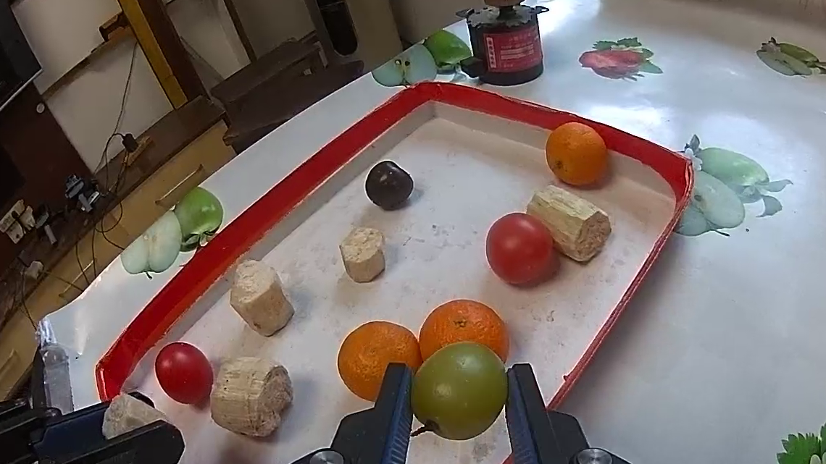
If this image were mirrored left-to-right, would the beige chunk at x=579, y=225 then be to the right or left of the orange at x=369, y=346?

left

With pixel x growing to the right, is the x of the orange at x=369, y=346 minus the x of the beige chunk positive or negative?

negative

